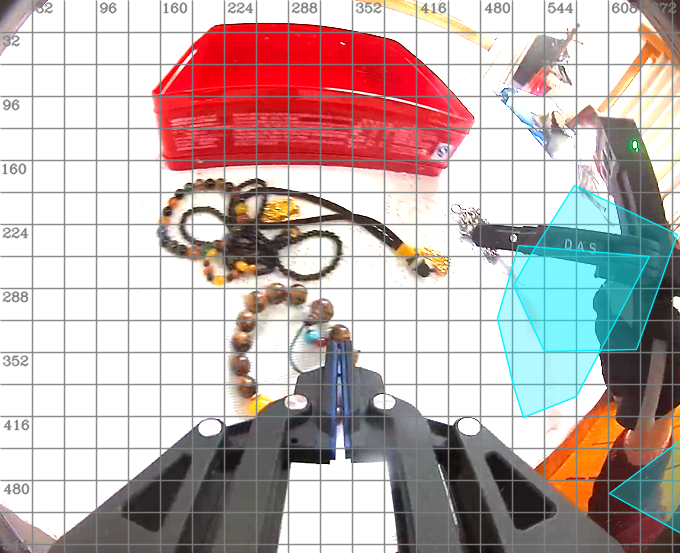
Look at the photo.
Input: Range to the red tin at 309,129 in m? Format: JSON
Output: {"value_m": 0.169}
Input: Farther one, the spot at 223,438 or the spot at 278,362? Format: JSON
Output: {"value": "spot at 278,362"}
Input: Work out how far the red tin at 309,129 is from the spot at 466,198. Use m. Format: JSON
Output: {"value_m": 0.155}
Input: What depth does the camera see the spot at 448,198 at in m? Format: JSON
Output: {"value_m": 0.223}
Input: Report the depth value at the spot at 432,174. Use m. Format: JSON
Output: {"value_m": 0.230}
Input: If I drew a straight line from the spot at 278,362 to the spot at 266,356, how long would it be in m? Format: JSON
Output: {"value_m": 0.006}
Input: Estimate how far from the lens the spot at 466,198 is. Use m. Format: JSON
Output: {"value_m": 0.230}
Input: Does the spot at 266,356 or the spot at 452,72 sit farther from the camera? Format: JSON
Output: {"value": "spot at 452,72"}
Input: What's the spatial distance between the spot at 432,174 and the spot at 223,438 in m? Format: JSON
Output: {"value_m": 0.248}
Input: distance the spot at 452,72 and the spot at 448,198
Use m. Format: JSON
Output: {"value_m": 0.502}
